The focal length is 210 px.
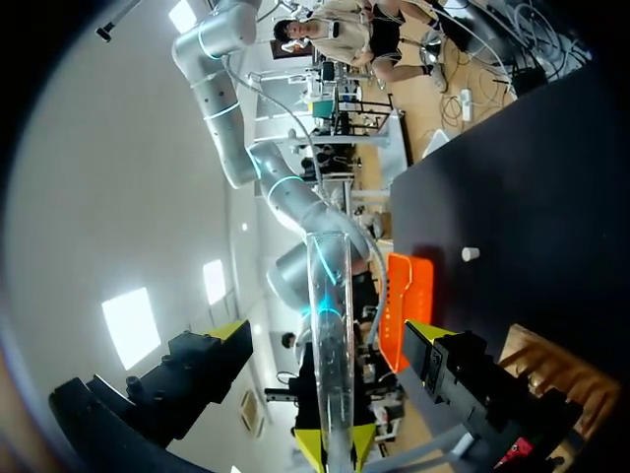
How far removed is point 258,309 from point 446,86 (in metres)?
5.298

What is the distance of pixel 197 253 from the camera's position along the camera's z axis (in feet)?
8.269

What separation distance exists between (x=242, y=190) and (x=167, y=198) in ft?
8.229

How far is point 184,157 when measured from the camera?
211.4cm

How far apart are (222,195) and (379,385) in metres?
3.975

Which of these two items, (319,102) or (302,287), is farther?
(319,102)

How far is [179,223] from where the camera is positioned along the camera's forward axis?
6.921 feet

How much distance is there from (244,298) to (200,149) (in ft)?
9.565

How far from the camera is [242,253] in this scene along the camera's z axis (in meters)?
4.093

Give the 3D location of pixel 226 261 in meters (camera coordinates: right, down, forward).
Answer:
(-1.807, 0.274, 3.542)

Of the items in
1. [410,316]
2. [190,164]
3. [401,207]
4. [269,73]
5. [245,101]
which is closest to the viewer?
[410,316]

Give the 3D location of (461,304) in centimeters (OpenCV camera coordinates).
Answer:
(25.7, 11.0, 32.5)

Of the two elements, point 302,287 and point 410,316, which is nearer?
point 302,287

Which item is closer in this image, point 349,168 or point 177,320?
point 177,320

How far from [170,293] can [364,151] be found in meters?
3.802

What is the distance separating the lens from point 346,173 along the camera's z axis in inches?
172.35

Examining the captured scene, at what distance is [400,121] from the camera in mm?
1817

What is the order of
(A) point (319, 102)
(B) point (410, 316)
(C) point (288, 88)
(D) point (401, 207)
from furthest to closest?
(C) point (288, 88) > (A) point (319, 102) > (D) point (401, 207) > (B) point (410, 316)

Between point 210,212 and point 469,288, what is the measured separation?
3.444m

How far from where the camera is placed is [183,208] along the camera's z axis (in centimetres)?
219.9

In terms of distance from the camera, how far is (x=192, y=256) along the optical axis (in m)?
2.379

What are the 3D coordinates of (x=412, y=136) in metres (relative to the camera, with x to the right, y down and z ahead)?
(0.870, -1.095, 1.743)

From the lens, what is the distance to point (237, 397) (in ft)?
9.001
